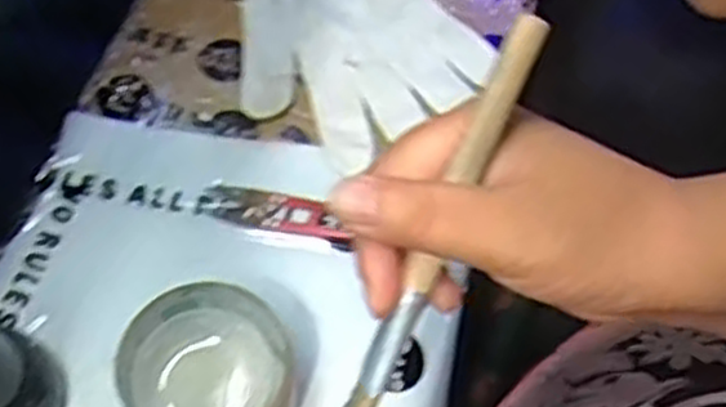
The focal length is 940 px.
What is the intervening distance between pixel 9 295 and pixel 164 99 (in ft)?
0.49

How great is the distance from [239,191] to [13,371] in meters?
0.16

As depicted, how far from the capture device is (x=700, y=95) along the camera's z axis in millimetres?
724

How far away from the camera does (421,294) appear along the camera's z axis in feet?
0.99

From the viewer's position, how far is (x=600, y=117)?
0.81 m

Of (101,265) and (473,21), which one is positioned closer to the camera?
(101,265)

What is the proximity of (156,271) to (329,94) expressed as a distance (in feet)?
0.49

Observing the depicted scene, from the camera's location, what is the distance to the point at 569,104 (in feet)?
2.66

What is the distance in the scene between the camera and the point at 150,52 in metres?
0.59

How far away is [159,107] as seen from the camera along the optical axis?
0.57 metres

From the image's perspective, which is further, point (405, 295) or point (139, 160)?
point (139, 160)

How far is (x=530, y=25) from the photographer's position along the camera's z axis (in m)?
0.28

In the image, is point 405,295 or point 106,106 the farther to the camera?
point 106,106

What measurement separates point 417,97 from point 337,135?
0.06 metres

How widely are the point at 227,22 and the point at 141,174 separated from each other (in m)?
0.12

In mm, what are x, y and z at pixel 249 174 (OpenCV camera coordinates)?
(-65, -17, 544)

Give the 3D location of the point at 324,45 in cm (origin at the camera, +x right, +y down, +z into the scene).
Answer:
(-2.4, -9.8, 58.7)

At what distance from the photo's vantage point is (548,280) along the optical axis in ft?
0.94

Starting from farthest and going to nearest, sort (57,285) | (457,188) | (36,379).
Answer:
(57,285) > (36,379) > (457,188)

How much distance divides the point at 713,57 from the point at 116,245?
0.44 metres

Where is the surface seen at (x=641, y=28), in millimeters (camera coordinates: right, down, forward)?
(215, -135, 729)

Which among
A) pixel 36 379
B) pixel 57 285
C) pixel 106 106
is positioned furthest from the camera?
pixel 106 106

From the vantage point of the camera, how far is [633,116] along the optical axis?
784mm
